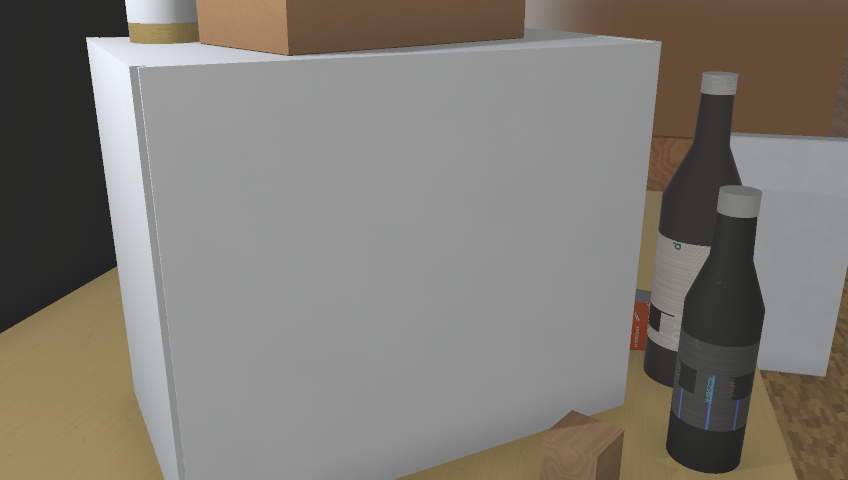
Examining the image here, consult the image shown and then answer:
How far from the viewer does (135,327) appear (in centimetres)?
63.0

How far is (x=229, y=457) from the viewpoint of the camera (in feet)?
1.749

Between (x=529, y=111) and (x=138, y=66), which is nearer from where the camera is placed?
(x=138, y=66)

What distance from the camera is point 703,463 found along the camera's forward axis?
2.030 feet

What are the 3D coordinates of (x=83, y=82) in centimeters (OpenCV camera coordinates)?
(-42.8, -19.8, 95.6)

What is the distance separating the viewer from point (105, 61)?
1.737 ft

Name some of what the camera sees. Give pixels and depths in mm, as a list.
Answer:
- block [581, 449]: 572 mm

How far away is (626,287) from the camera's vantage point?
0.674 metres

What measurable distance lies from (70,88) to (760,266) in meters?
1.768

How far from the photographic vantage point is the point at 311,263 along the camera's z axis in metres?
0.519

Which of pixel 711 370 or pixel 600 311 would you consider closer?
pixel 711 370

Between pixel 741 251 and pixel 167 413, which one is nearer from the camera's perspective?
pixel 167 413

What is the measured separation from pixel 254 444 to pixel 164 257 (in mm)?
157

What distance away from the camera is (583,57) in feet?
1.895

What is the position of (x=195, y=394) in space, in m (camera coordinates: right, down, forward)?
(-0.152, 0.103, 0.507)

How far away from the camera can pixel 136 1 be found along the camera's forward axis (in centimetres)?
56.7

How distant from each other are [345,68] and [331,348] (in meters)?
0.198

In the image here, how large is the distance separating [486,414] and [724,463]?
19.6 cm
